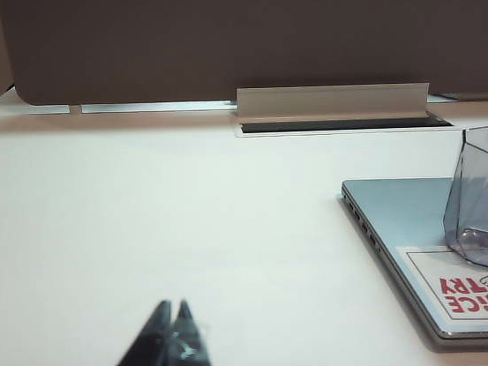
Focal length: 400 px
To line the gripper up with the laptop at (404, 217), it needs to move twenty centimetres to the right.
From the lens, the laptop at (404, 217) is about forty-one centimetres away.
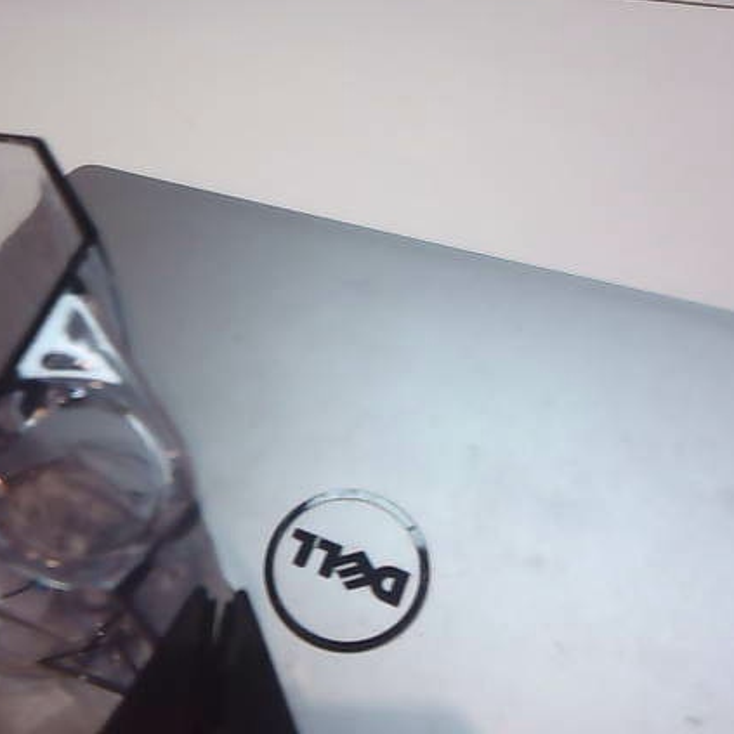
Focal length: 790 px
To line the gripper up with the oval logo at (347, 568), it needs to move two centimetres to the right.
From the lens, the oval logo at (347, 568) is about nineteen centimetres away.
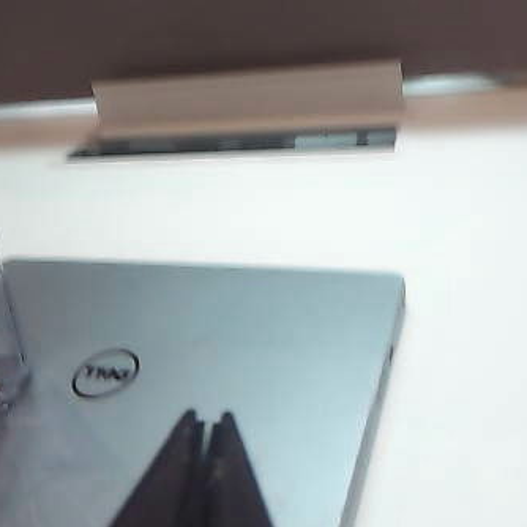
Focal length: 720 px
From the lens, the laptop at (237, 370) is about forty-one centimetres away.
